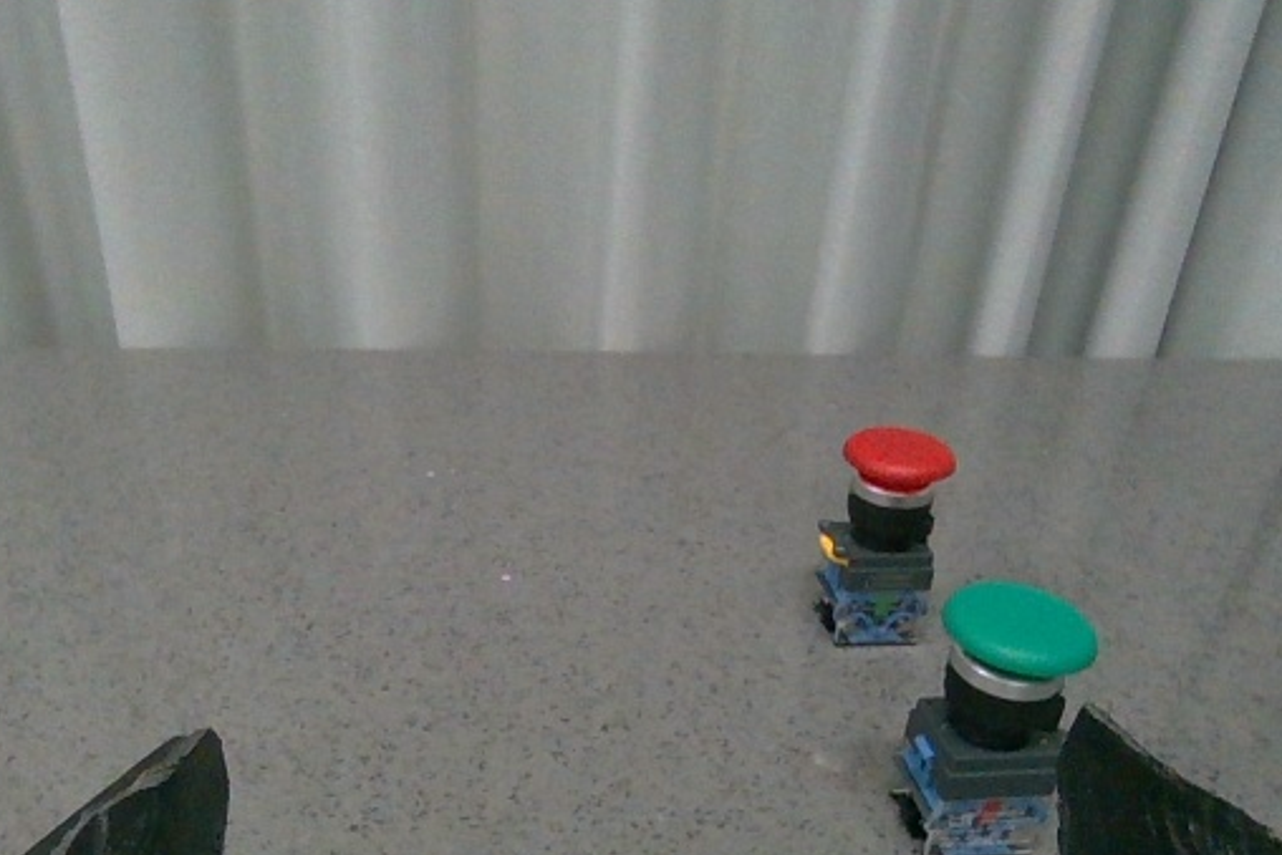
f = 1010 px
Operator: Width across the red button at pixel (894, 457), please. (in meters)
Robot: About 0.036 m across.
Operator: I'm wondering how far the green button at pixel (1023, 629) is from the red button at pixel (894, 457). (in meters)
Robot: It's about 0.103 m.
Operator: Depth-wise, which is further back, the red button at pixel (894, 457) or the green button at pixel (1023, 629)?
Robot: It would be the red button.
